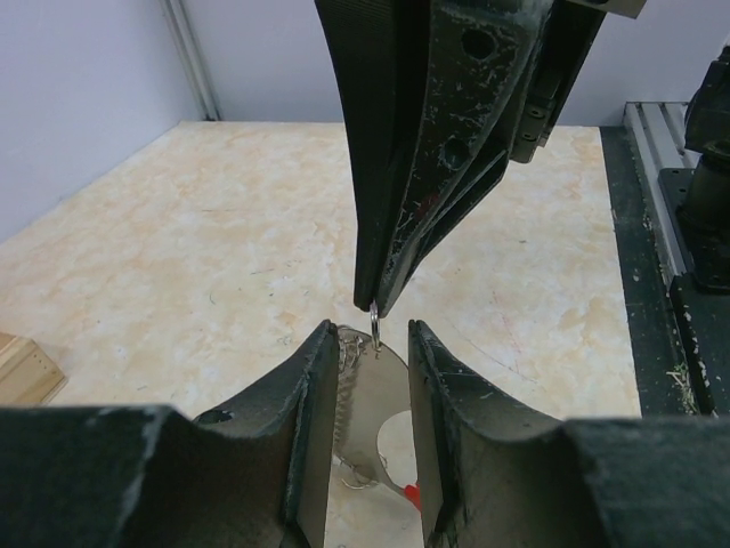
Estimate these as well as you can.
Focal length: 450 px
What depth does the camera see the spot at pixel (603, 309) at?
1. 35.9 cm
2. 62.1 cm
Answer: 1.
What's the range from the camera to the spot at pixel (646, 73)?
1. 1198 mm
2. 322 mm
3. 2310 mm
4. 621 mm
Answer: 4.
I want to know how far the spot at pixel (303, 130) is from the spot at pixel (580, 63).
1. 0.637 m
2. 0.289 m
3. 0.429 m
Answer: 1.
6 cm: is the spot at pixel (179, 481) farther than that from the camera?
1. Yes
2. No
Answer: 2.
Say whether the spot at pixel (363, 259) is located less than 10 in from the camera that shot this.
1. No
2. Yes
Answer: 2.
